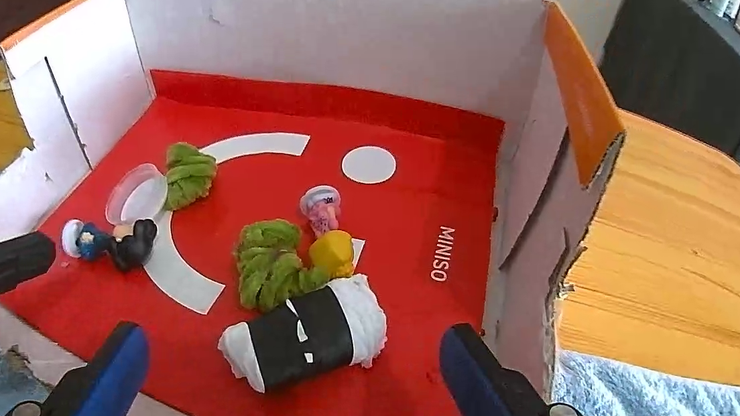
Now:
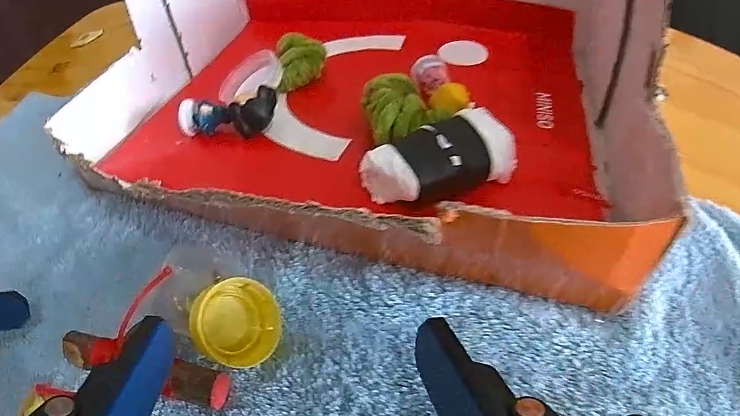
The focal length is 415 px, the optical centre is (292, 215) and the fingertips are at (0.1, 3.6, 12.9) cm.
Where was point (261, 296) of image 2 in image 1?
out of view
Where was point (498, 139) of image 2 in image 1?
[365, 323]
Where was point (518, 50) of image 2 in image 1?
[433, 163]
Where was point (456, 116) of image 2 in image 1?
[327, 287]
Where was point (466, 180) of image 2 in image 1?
[319, 374]
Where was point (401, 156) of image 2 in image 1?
[253, 349]
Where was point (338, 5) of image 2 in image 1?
[246, 93]
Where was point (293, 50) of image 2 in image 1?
[180, 168]
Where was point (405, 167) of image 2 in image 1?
[254, 363]
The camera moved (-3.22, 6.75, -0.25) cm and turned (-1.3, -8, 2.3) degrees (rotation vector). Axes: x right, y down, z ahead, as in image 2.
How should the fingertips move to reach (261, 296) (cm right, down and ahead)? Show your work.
In image 1: out of view, so can't triangulate
Depth by eye ≈ 14.0 cm
Right of the camera = (x − centre x) × depth ÷ focal length = (261 − 292) × 14.0 ÷ 415 = -1.0 cm
Down from the camera = (y − centre y) × depth ÷ focal length = (296 − 215) × 14.0 ÷ 415 = 2.7 cm
From the fingertips = (right, down, depth) − fingertips = (-1.0, 2.7, 14.0) − (0.1, 3.6, 12.9) = (-1.1, -0.9, 1.1) cm
If I closed now, would that point be between the fingertips? maybe
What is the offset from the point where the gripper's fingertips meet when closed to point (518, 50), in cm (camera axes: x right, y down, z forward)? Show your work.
In image 1: (433, 163)
Lens distortion: too large to triangulate
Depth by eye ≈ 22.8 cm
Right of the camera ≈ 14.9 cm
Down from the camera ≈ -10.9 cm
From the fingertips = (right, down, depth) − fingertips = (14.9, -10.9, 22.8) − (0.1, 3.6, 12.9) = (14.8, -14.5, 9.9) cm
If I closed now, would that point be between the fingertips? no
